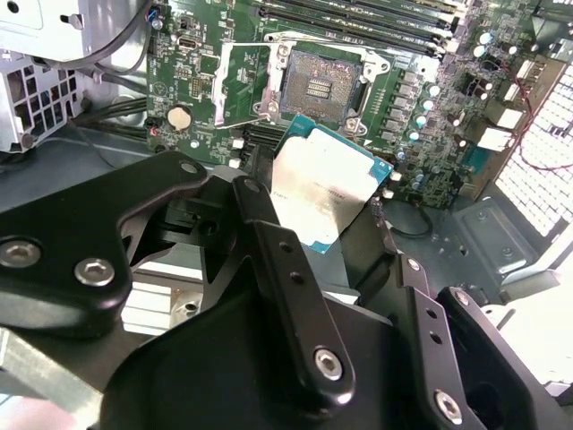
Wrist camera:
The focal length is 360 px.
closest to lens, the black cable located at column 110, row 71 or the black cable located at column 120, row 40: The black cable located at column 120, row 40.
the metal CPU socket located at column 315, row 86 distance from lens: 29.3cm.
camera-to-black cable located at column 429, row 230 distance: 32.0cm.
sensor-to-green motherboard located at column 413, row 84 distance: 29.1cm.
